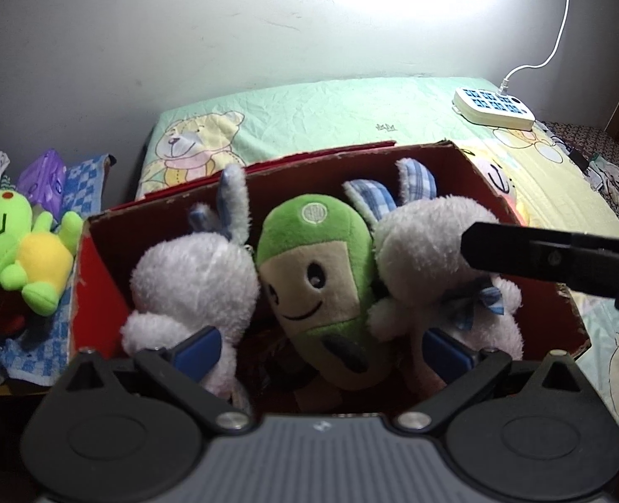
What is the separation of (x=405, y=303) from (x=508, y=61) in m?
0.83

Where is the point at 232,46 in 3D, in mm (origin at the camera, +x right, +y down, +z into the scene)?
(-146, -374, 467)

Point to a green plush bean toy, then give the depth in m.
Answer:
(320,269), 0.173 m

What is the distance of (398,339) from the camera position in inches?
6.77

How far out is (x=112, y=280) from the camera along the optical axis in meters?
0.20

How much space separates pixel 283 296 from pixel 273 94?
1.582 feet

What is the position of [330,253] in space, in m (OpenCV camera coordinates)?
(0.011, 0.001, 0.173)

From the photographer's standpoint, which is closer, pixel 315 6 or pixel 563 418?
pixel 563 418

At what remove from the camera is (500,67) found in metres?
0.60

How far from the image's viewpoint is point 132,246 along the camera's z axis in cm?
20.6

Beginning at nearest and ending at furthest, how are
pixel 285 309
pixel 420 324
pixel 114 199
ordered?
1. pixel 420 324
2. pixel 285 309
3. pixel 114 199

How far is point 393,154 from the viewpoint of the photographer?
0.22m

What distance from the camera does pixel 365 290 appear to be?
0.17 m

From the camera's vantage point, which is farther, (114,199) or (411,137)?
(114,199)

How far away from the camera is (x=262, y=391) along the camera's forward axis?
0.692 ft

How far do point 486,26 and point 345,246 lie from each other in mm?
735

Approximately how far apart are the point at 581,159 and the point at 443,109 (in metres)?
0.52

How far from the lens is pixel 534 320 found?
0.17 meters
